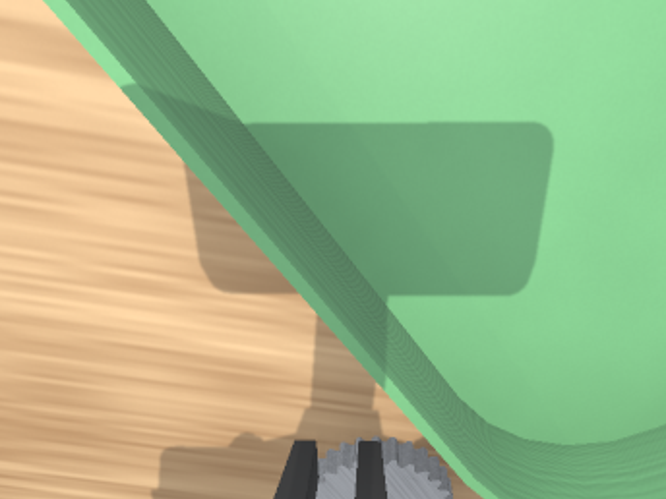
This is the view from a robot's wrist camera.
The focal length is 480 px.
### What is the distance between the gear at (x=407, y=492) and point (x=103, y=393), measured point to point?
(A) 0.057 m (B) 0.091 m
B

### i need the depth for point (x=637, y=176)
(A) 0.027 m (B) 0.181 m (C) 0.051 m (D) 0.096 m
D

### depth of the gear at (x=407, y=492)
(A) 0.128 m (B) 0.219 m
A

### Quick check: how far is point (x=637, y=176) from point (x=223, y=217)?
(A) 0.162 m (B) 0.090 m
B

